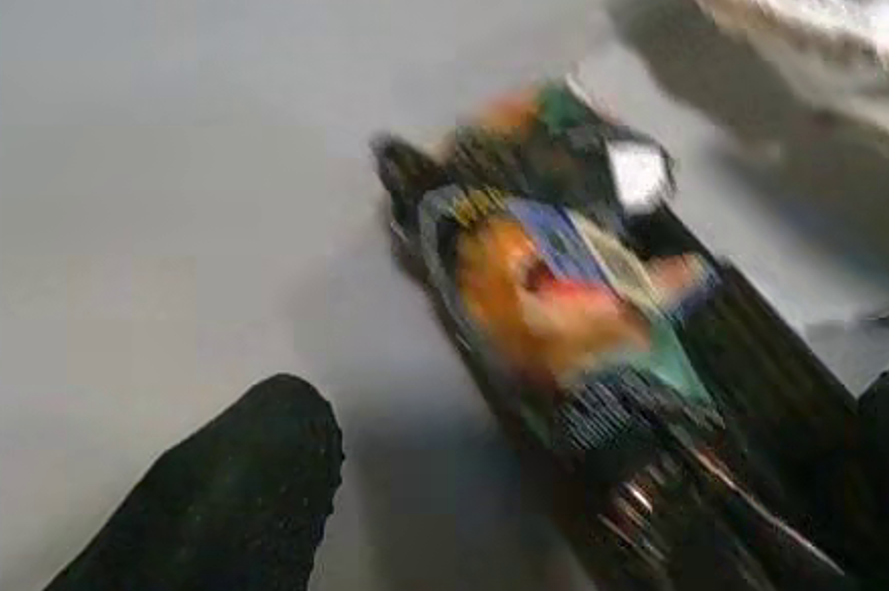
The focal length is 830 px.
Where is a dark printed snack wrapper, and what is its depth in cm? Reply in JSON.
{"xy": [703, 434], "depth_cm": 10.4}
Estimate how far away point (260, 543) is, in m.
0.076
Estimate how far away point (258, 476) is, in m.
0.079
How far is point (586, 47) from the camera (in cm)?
21.7
